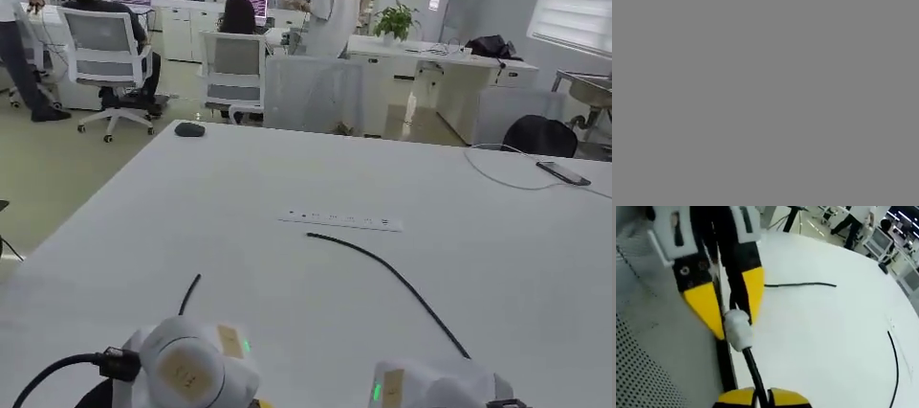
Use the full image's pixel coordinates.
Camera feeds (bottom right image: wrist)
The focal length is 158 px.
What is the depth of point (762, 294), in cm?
12.4
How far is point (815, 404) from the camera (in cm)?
24.1
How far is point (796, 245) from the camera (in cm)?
55.7
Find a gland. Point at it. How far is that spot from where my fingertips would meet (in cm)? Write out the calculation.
Where the fingertips would meet: pixel (771, 391), depth ≈ 12.5 cm
Gland: pixel (738, 329), depth ≈ 10.9 cm
Ahead = object depth − fingertip depth = 10.9 − 12.5 = -1.6 cm
Right of the fingertips ≈ -2.3 cm
Down from the fingertips ≈ -5.5 cm
Straight-line distance = √(ahead² + right² + down²) = √((-1.6)² + (-2.3)² + (-5.5)²) = 6.2 cm
